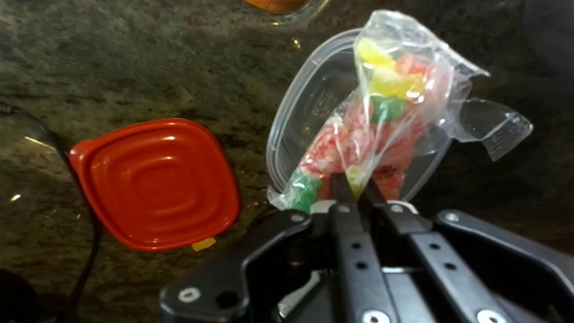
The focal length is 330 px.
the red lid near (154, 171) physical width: 16 cm.
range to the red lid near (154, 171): 36 cm.
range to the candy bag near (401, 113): 15 cm.
